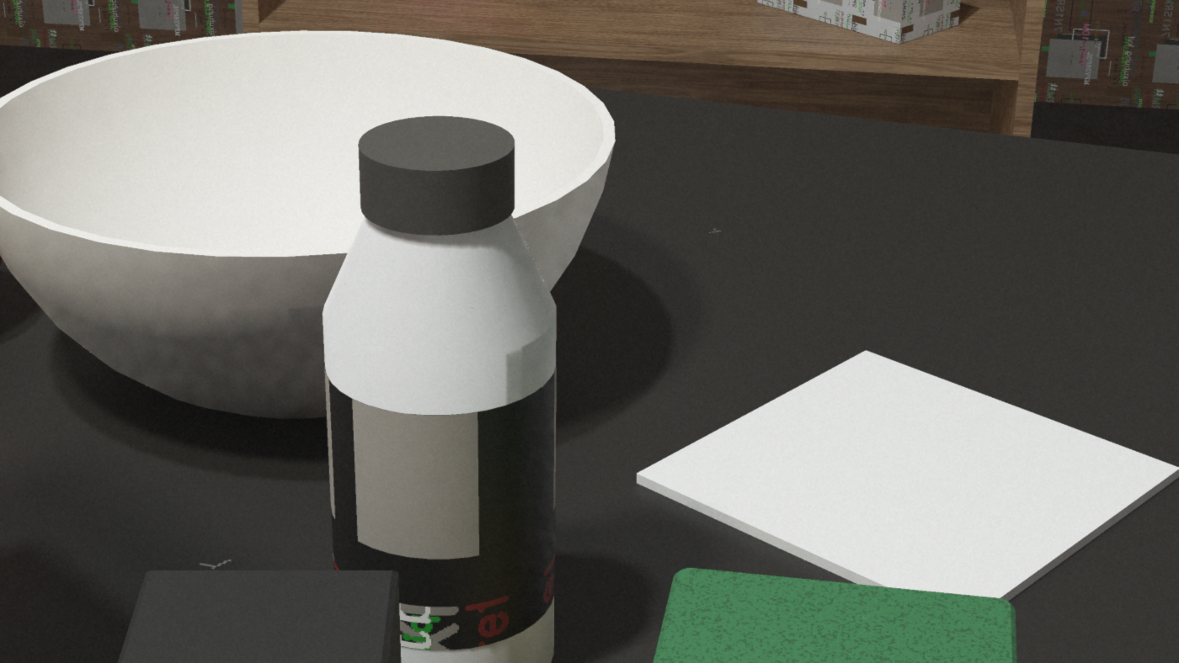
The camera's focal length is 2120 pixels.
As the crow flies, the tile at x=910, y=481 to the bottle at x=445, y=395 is 16 centimetres.
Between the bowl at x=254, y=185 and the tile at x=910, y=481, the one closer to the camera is the tile.
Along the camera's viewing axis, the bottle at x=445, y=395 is 40 centimetres out.
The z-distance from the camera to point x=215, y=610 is 38 centimetres.
